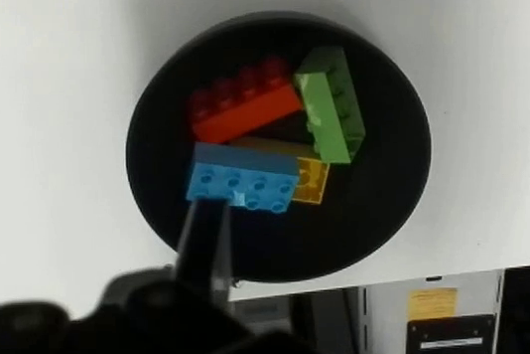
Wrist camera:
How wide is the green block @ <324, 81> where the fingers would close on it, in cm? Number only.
3.3

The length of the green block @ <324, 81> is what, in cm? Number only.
7.2

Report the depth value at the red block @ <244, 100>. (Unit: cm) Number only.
43.4

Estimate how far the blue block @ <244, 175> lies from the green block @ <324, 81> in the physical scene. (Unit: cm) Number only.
7.3

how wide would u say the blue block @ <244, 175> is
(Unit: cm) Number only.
3.6

